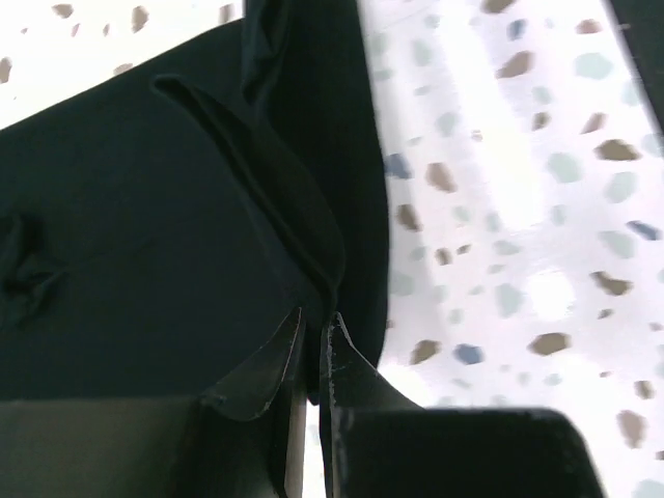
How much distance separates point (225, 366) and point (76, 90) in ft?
0.782

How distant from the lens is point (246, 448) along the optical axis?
4.6 cm

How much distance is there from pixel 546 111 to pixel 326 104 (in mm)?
129

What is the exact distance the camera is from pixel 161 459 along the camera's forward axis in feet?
0.100

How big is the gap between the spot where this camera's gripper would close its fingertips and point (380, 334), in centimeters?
11.1

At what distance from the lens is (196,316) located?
27.2 centimetres

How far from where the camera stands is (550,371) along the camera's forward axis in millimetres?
231

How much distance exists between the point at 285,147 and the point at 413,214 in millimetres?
88

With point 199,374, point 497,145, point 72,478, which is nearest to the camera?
point 72,478

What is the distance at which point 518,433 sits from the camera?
0.032m

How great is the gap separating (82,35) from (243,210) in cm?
19.3

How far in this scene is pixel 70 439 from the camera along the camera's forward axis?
0.103 ft

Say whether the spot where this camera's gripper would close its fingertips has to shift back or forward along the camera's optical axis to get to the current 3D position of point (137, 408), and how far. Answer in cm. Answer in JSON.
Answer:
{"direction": "back", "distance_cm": 11.5}

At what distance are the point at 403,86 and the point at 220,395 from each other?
22.6 cm

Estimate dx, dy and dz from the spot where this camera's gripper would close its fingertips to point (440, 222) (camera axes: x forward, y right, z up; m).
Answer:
(0.097, 0.070, 0.042)

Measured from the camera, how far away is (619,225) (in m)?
0.222

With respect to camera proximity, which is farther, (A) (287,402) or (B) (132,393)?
(B) (132,393)

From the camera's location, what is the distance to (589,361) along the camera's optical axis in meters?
0.226

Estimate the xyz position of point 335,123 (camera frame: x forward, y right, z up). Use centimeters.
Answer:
(25.0, -0.2, 7.9)

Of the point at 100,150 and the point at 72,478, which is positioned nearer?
the point at 72,478

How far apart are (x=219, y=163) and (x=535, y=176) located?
19.8 cm

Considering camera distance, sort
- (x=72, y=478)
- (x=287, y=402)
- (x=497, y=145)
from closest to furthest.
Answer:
(x=72, y=478) < (x=287, y=402) < (x=497, y=145)

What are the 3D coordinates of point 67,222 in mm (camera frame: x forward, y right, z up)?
(294, -199, 22)

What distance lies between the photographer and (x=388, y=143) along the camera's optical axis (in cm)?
25.2

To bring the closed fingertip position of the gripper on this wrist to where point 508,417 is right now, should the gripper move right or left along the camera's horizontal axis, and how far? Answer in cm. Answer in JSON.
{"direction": "right", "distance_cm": 2.2}

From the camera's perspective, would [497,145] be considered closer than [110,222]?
Yes

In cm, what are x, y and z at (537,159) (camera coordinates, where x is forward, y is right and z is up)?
(23.2, 11.5, 5.4)
